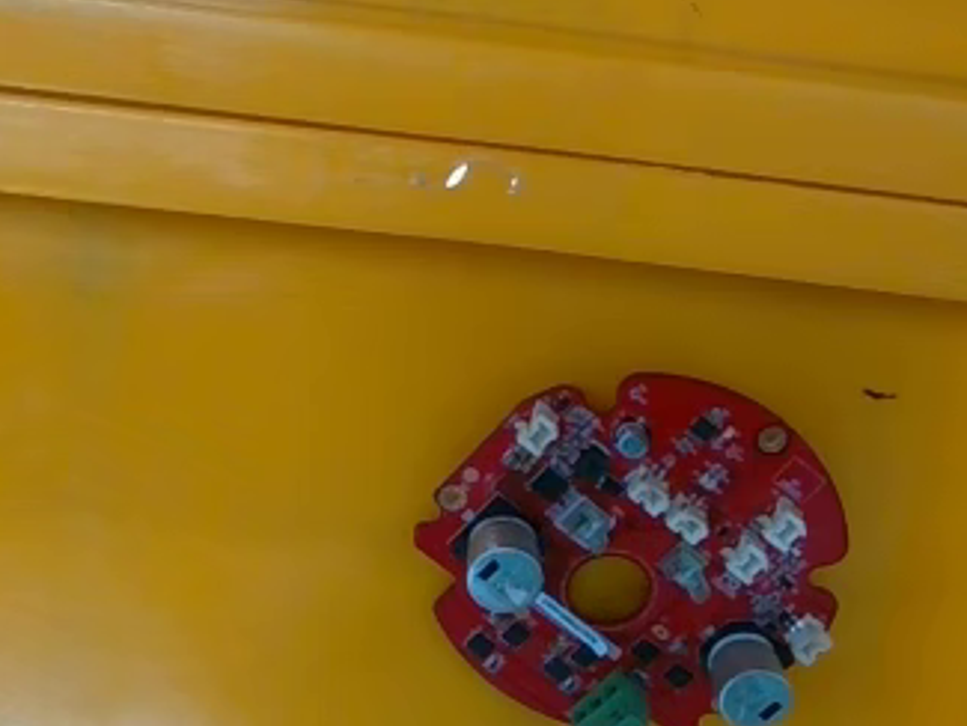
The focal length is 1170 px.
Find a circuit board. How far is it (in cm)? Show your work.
Location: (715, 513)
Edge pixels: (464, 657), (804, 444)
Apparent size = √((804 − 464)² + (657 − 444)²) = 401 px
Real size ≈ 9.1 cm
Distance from the camera = focal length × real size / apparent size = 1170 × 9.1 / 401 = 26.6 cm
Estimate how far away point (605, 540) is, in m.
0.259
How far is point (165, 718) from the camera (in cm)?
28.0
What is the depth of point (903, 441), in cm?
26.5
